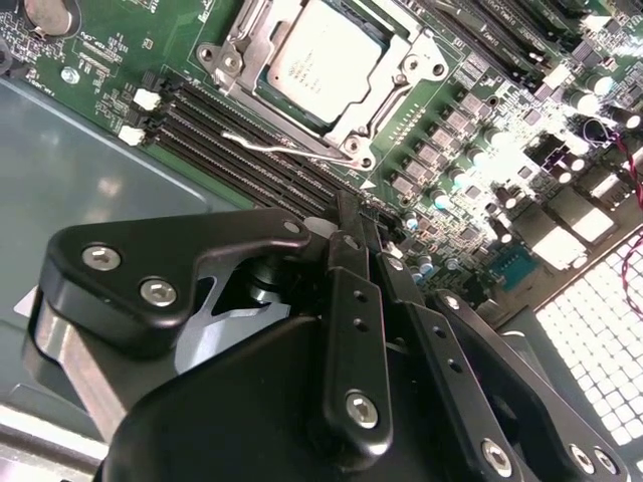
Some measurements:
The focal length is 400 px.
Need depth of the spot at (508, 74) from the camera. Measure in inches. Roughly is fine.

7 inches

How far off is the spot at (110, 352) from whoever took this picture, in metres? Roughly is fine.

0.07 metres

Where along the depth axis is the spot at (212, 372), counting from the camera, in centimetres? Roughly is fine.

7 centimetres

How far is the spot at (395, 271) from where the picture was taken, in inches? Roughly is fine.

5 inches

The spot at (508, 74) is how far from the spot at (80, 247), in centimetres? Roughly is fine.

19 centimetres

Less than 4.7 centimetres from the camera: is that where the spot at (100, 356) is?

No

